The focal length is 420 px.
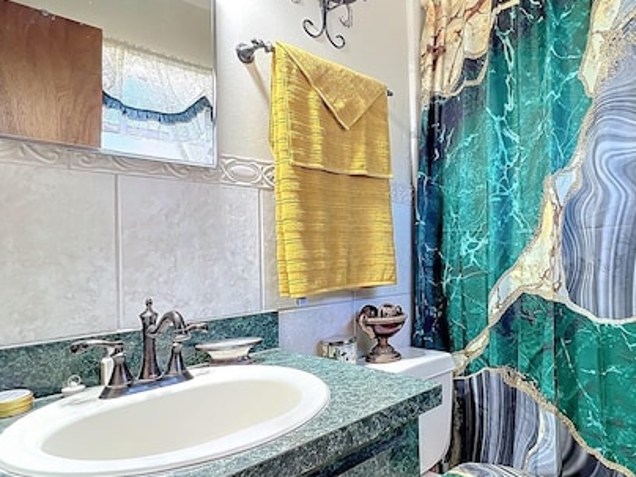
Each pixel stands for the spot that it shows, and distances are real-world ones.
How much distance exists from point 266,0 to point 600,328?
1.34 metres

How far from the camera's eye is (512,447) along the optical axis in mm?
1270

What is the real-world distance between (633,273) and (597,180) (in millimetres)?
283

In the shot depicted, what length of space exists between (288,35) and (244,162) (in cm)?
43

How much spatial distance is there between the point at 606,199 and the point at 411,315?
2.62 ft

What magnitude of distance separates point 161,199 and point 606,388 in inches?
50.1

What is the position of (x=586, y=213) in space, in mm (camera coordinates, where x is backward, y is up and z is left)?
(-1116, 74, -794)

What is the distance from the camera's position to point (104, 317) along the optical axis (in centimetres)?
94

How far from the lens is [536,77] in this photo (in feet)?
4.16

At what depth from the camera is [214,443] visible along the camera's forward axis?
1.83ft

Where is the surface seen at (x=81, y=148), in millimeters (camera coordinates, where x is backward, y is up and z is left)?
(-936, 176, 457)

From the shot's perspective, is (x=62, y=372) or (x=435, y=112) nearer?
(x=62, y=372)

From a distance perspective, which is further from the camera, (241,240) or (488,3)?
(488,3)

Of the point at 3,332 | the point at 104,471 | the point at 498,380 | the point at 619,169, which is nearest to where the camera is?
the point at 104,471

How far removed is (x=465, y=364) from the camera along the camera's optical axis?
1411mm

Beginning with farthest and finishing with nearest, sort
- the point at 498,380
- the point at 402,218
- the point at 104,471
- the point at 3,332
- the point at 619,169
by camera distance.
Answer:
the point at 402,218 > the point at 498,380 > the point at 619,169 > the point at 3,332 > the point at 104,471

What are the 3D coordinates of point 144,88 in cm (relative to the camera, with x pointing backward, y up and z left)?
(-102, 33, 37)

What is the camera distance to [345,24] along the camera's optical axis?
1.44 meters

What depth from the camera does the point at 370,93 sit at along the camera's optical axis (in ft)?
4.50

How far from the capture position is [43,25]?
921 mm

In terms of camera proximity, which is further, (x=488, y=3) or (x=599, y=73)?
(x=488, y=3)

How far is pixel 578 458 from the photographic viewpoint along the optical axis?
1.11 meters

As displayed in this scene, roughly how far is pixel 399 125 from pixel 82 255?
3.72 ft
